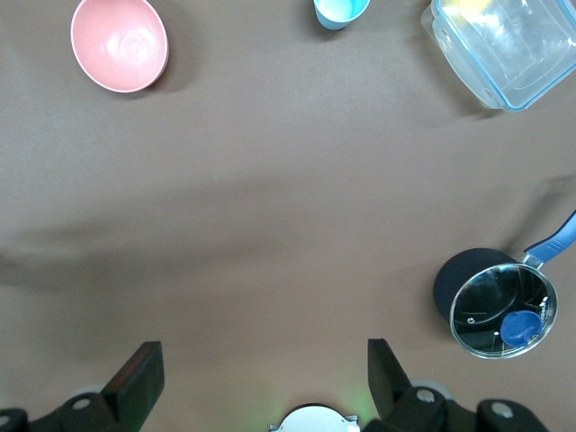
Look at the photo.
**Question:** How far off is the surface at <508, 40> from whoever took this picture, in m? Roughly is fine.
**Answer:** 0.49 metres

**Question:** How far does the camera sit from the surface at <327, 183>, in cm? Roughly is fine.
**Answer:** 59 centimetres

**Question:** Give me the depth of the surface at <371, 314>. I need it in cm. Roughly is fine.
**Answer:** 65 centimetres

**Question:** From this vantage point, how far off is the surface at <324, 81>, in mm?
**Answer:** 546 millimetres

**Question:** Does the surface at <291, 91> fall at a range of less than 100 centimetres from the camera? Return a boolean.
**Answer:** true

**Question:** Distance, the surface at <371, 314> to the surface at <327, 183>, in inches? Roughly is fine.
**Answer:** 10 inches

